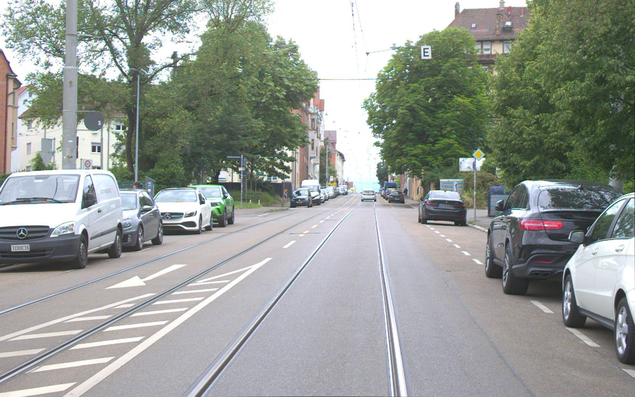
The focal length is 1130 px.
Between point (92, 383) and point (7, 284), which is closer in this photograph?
point (92, 383)

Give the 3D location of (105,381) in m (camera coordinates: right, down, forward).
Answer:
(-1.61, 1.42, 8.70)

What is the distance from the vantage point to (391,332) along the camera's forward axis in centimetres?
1168

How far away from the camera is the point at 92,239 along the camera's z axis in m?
20.9

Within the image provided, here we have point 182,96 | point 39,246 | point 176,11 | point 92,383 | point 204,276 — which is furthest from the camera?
point 176,11

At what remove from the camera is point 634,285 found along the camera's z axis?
10.3 m

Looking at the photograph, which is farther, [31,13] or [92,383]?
[31,13]

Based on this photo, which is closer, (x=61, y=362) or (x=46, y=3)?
(x=61, y=362)

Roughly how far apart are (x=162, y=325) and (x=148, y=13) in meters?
60.3

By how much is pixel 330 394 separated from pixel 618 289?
13.0ft

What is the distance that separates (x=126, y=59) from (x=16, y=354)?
6280cm

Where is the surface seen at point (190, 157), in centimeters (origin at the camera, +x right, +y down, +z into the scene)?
(-766, -224, 6938)

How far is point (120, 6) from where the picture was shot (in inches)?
2825

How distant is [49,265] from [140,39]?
55046mm

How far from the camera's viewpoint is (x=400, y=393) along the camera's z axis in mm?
8361

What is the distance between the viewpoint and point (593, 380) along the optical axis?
31.0ft

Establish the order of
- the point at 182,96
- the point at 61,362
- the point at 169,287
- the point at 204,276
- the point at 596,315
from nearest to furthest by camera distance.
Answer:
the point at 61,362 → the point at 596,315 → the point at 169,287 → the point at 204,276 → the point at 182,96

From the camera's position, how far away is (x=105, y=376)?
8863mm

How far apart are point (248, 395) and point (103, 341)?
3.15 meters

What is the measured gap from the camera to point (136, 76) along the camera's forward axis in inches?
2664

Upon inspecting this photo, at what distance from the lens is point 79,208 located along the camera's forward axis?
67.9ft

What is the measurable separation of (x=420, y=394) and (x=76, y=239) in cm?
1299

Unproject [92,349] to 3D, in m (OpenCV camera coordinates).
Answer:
(-2.05, 1.42, 10.46)
